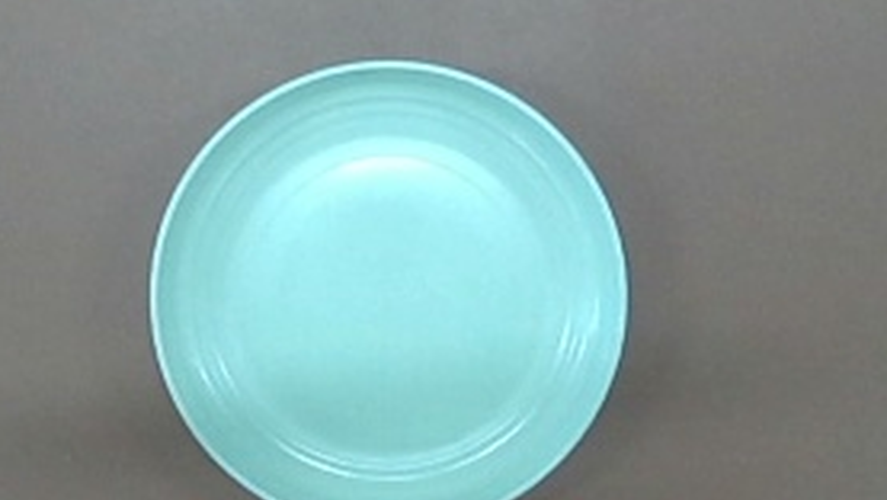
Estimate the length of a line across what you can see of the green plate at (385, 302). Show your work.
Real size ≈ 19.7 cm
Opposite edges: (152, 298), (629, 298)
Size in pixels = 629 − 152 = 477 px
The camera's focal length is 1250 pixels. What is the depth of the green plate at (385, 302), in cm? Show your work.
Distance = focal length × real size / size in pixels = 1250 × 19.7 / 477 = 51.6 cm
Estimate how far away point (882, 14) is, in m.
0.526
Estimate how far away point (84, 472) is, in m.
0.546
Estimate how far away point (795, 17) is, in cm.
52.5
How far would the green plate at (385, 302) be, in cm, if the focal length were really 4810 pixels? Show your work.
Distance = focal length × real size / size in pixels = 4810 × 19.7 / 477 = 198.7 cm
